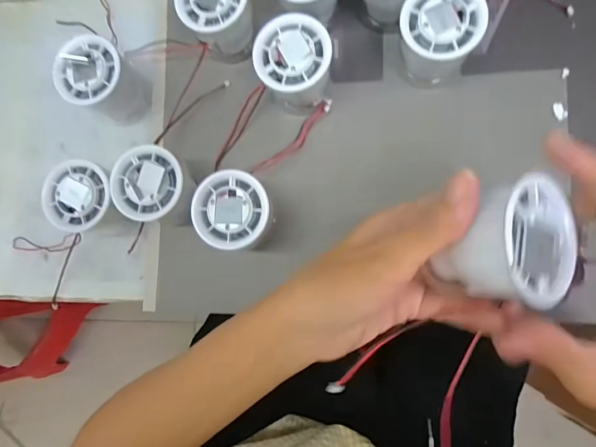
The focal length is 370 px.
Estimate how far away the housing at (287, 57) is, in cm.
30.2
